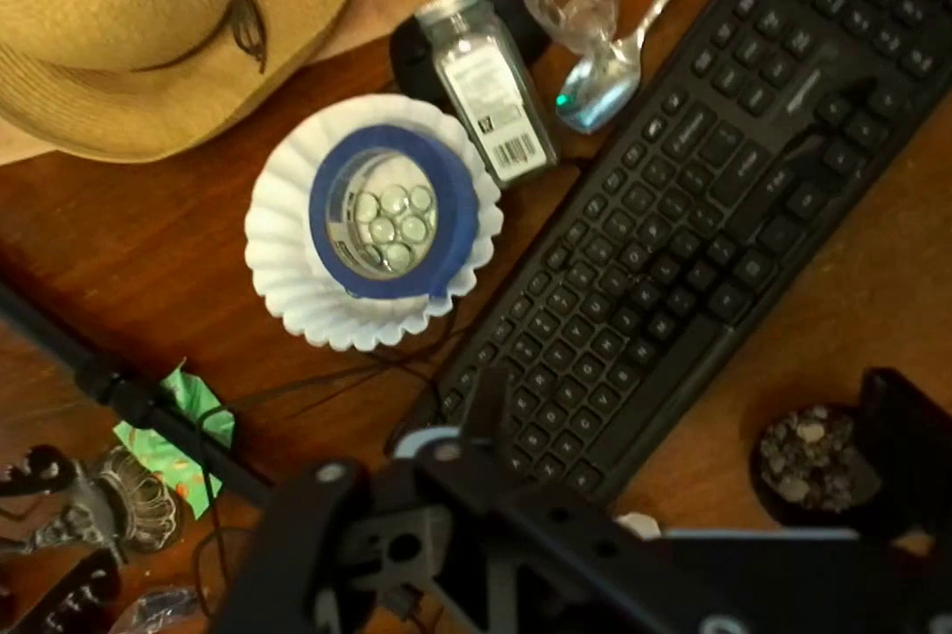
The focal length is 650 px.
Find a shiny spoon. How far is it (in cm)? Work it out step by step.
Location: (600, 86)
Edges: (602, 46), (639, 83)
Span in pixels = √((639 - 602)² + (83 - 46)²) = 52 px
Physical span ≈ 3.0 cm
Depth = focal length · physical span / span in pixels = 650 · 3.0 / 52 = 37.5 cm
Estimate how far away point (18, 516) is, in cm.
43.9
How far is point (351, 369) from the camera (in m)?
0.445
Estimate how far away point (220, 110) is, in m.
0.433
